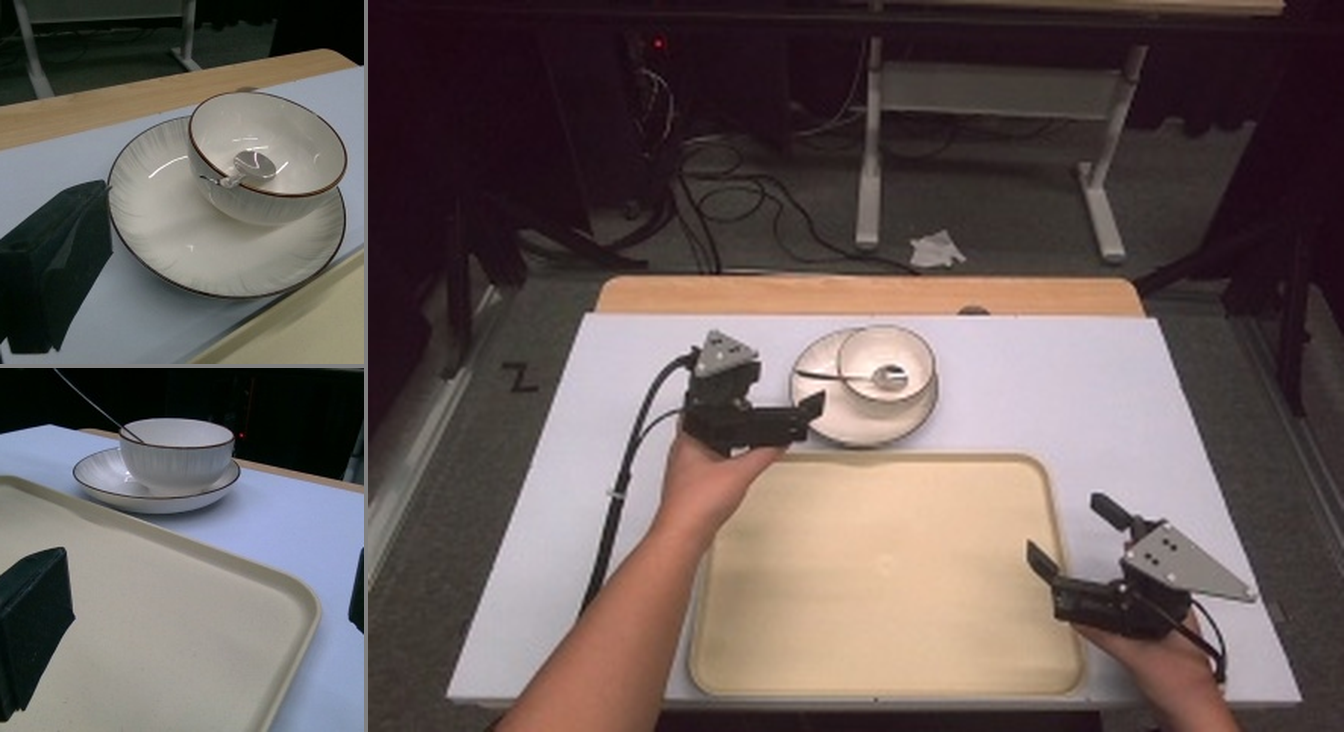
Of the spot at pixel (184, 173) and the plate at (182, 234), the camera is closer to the plate at (182, 234).
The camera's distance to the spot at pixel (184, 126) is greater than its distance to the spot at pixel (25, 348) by 9.2 in.
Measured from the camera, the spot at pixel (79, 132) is 14.2 in away.
